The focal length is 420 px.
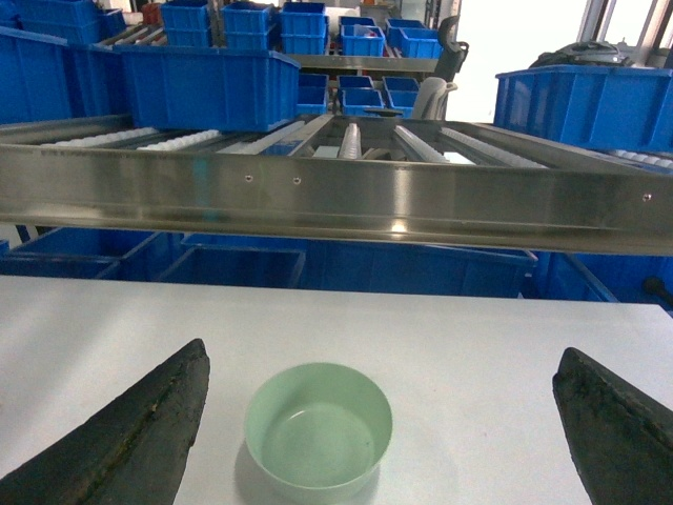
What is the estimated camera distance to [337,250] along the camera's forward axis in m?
0.840

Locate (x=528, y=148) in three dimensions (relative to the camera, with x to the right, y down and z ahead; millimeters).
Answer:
(364, -230, 846)

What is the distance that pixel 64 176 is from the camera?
526mm

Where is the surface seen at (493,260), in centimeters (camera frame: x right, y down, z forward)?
(28.5, -0.7, 82.2)

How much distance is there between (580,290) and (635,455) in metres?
0.905

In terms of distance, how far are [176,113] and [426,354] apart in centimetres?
80.6

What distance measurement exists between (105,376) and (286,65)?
80.3 cm

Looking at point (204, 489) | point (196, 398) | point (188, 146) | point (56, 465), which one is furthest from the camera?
point (188, 146)

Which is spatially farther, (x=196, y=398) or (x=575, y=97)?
(x=575, y=97)

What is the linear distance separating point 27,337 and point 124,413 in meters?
0.529

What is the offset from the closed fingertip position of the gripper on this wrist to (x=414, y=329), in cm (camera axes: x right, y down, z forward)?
(7.3, 5.6, 40.9)

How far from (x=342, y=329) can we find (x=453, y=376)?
13.8 cm

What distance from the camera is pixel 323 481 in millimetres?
331

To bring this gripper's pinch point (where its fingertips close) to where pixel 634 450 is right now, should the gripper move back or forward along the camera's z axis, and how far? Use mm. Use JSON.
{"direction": "back", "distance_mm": 25}

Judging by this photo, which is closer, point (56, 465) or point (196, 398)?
point (56, 465)

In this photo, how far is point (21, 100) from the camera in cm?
76.8

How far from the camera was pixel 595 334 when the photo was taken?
52.7cm

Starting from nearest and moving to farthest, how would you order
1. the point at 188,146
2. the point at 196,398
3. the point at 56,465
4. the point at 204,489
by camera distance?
the point at 56,465
the point at 196,398
the point at 204,489
the point at 188,146

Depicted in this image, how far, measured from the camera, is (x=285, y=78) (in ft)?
3.291

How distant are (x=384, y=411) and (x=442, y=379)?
106 mm

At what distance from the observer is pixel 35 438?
36.9 cm

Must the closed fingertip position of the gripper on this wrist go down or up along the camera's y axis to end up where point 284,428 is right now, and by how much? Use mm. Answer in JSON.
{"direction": "down", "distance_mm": 120}

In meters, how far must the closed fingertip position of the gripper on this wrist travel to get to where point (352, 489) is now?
0.248

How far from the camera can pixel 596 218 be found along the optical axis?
522 millimetres

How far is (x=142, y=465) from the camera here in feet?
0.236

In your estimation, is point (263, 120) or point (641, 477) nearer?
point (641, 477)

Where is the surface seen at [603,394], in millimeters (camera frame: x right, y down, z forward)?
(50, 25, 83)
